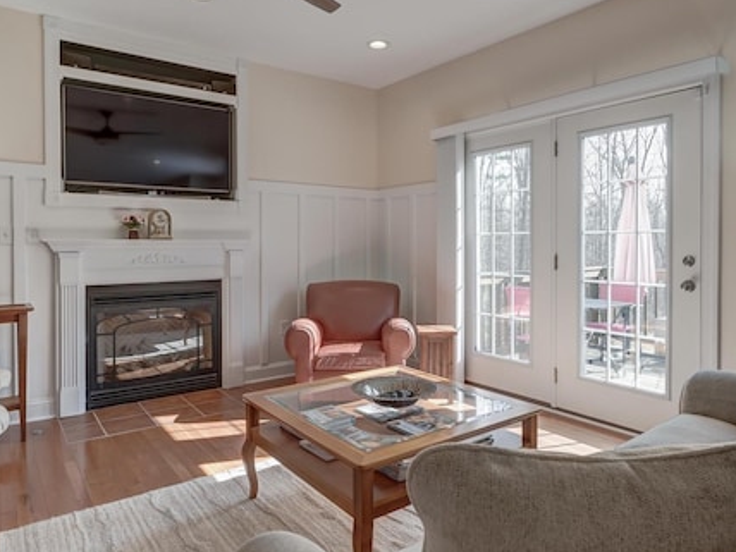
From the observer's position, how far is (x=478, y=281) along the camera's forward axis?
13.6 ft

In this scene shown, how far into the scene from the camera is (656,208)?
3.06 meters

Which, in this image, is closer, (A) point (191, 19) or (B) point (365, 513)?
(B) point (365, 513)

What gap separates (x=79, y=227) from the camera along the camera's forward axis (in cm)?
365

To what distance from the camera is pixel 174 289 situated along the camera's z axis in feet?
13.1

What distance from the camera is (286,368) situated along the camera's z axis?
4644 mm

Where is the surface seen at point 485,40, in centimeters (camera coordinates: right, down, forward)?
(89, -179, 389)

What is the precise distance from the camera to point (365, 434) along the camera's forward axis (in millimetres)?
1897

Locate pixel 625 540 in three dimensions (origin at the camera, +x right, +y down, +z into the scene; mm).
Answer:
(291, 299, 585)

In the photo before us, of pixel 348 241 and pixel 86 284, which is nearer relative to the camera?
pixel 86 284

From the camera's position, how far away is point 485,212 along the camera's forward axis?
4089mm

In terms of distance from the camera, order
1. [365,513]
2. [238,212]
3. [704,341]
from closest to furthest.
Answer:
[365,513]
[704,341]
[238,212]

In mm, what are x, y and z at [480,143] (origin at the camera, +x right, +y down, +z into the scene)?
(894, -1053, 4073)

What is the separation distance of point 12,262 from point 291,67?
2.66 m

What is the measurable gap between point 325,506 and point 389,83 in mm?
3934

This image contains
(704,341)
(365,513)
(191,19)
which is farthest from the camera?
(191,19)

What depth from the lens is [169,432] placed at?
3.22 m

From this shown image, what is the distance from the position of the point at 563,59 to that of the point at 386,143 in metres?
1.95

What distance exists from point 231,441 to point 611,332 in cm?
247

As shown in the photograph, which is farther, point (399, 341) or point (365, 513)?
point (399, 341)

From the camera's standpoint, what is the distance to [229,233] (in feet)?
14.1

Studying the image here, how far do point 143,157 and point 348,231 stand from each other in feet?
6.33

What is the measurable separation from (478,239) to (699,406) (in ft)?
7.58
